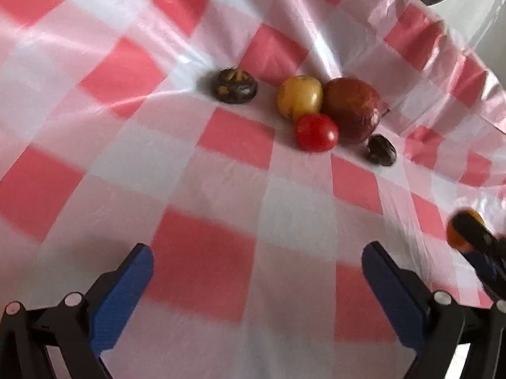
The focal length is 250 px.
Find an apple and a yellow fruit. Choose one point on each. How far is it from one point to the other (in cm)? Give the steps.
Apple: pixel (352, 109), depth ~ 20.8 cm
Yellow fruit: pixel (299, 96), depth ~ 21.5 cm
Offset across the image ~ 4.8 cm
Depth offset = 21.5 - 20.8 = 0.7 cm
Total distance = sqrt(offset across the image**2 + depth offset**2) = sqrt(4.8**2 + 0.7**2) = 4.9 cm
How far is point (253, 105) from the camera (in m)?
0.23
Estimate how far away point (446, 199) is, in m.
0.28
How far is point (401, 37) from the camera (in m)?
0.20
